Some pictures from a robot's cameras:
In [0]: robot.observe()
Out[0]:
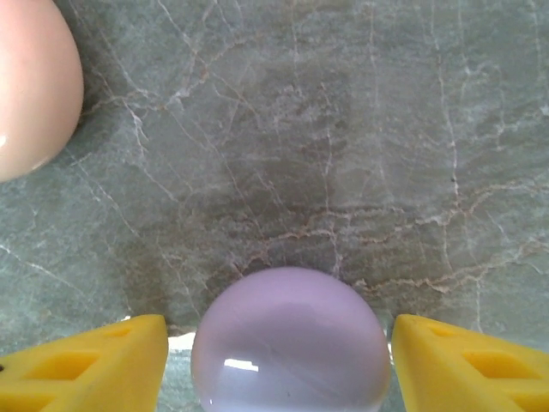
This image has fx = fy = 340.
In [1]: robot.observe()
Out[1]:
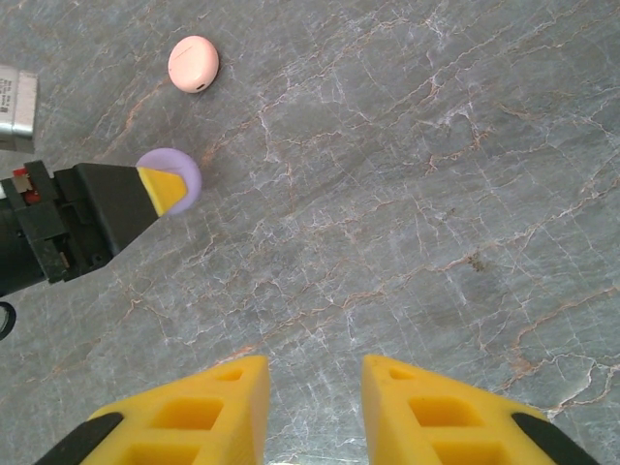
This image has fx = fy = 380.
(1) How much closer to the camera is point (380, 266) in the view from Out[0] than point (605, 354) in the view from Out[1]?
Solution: 11.6 cm
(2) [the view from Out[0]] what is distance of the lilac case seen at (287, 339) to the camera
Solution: About 7.3 cm
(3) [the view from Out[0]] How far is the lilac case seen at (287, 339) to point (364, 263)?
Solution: About 3.1 cm
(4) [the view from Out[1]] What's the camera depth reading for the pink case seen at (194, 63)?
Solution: About 33.0 cm
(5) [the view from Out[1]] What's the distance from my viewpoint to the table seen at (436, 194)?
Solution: About 25.3 cm
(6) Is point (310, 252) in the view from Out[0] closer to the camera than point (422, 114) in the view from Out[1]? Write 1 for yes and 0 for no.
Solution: 1
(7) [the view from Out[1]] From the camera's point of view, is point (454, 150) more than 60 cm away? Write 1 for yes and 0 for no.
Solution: 0
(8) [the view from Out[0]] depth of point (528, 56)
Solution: About 7.7 cm
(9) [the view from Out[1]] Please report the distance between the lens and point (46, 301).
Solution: About 40.2 cm
